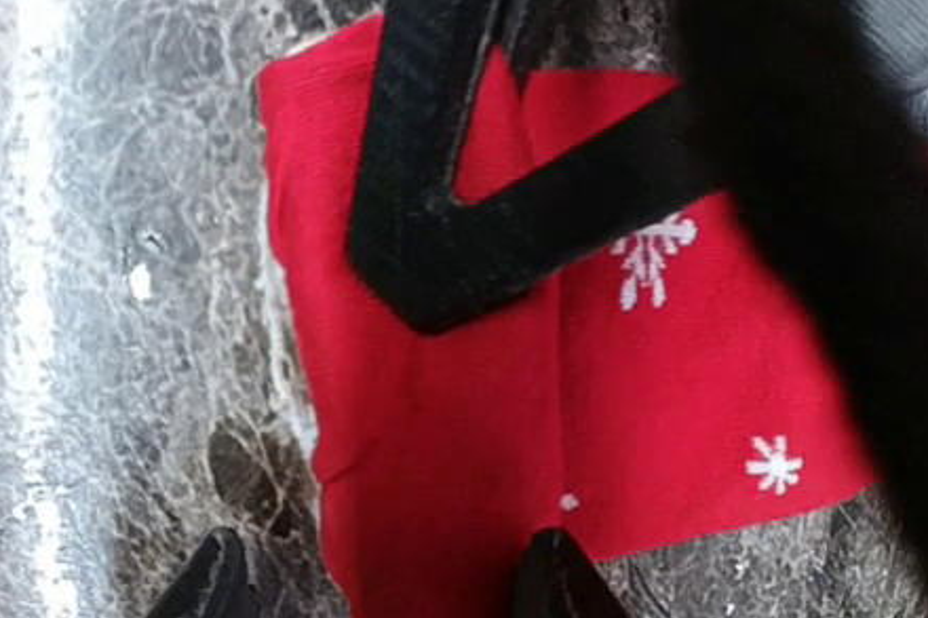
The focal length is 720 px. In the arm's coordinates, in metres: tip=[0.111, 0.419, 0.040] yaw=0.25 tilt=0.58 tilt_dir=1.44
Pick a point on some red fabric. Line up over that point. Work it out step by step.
Red fabric: at (633, 408)
Going straight down, the gripper lands at: (378, 555)
Offset right in the image ≈ 0.046 m
Offset up in the image ≈ 0.013 m
Image right, in the arm's axes = (cos(yaw), sin(yaw)) = (cos(0.25), sin(0.25)) = (0.969, 0.247)
Image up, in the arm's axes = (-sin(yaw), cos(yaw)) = (-0.247, 0.969)
Move = offset right · image right + offset up · image up = 0.046 · (0.969, 0.247) + 0.013 · (-0.247, 0.969) = (0.041, 0.024) m
Target = tip + move = (0.111, 0.419) + (0.041, 0.024) = (0.152, 0.443) m
Length of the move = √(0.041² + 0.024²) = 0.048 m
Lined up to begin with (within 0.02 m)? 0.048 ≥ 0.02, so no
